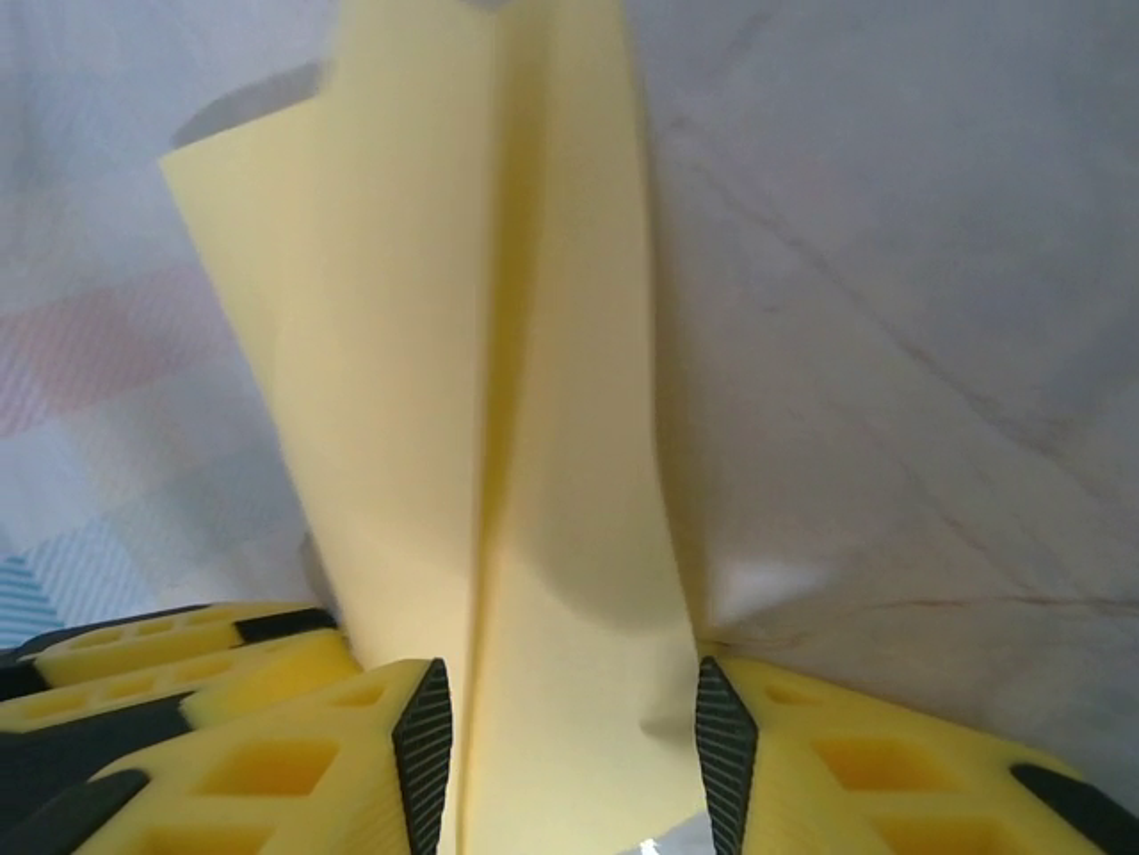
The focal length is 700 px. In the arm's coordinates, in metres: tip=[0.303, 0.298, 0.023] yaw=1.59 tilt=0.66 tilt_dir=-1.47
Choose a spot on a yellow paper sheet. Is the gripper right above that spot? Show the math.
Yellow paper sheet: at (420, 239)
Where the gripper would land: (614, 648)
Offset right in the image ≈ -0.032 m
Offset up in the image ≈ 0.053 m
Image right, in the arm's axes = (cos(yaw), sin(yaw)) = (cos(1.59), sin(1.59)) = (-0.019, 1.000)
Image up, in the arm's axes = (-sin(yaw), cos(yaw)) = (-1.000, -0.019)
Move = offset right × image right + offset up × image up = -0.032 × (-0.019, 1.000) + 0.053 × (-1.000, -0.019) = (-0.052, -0.033) m
Goal = tip + move = (0.303, 0.298) + (-0.052, -0.033) = (0.251, 0.265) m
Distance to move = √((-0.052)² + (-0.033)²) = 0.062 m
Lined up (within 0.02 m)? 0.062 ≥ 0.02, so no
